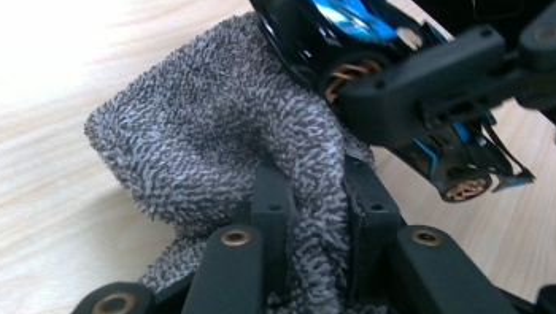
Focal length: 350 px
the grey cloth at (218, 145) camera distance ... 3.8 inches.
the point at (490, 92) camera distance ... 3.4 inches.
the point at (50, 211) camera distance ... 5.4 inches.
